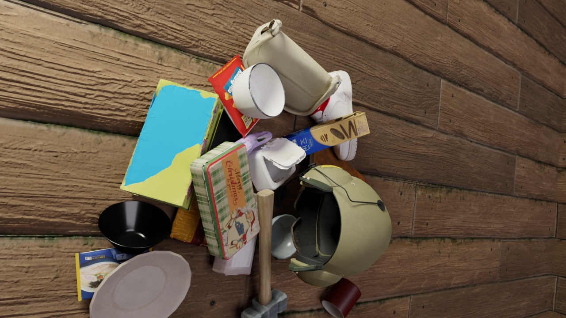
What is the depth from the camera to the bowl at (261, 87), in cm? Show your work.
Opposite edges: (258, 63), (258, 119)
True size parallel to the image plane ≈ 11.6 cm
Apparent size = 119 − 63 = 56 px
Focal length ≈ 410 px
Distance from the camera = focal length × true size ÷ apparent size = 410 × 11.6 ÷ 56 = 84.9 cm
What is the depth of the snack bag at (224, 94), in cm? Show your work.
Opposite edges: (222, 66), (255, 124)
True size parallel to the image plane ≈ 14.5 cm
Apparent size = √((255 − 222)² + (124 − 66)²) = 67 px
Distance from the camera = focal length × true size ÷ apparent size = 410 × 14.5 ÷ 67 = 88.7 cm
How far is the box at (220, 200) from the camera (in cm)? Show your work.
Opposite edges: (214, 147), (235, 253)
True size parallel to the image plane ≈ 20.4 cm
Apparent size = √((235 − 214)² + (253 − 147)²) = 108 px
Distance from the camera = focal length × true size ÷ apparent size = 410 × 20.4 ÷ 108 = 77.4 cm
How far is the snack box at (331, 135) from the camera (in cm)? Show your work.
Opposite edges: (288, 140), (365, 114)
True size parallel to the image plane ≈ 19.8 cm
Apparent size = √((365 − 288)² + (140 − 114)²) = 81 px
Distance from the camera = focal length × true size ÷ apparent size = 410 × 19.8 ÷ 81 = 100.2 cm
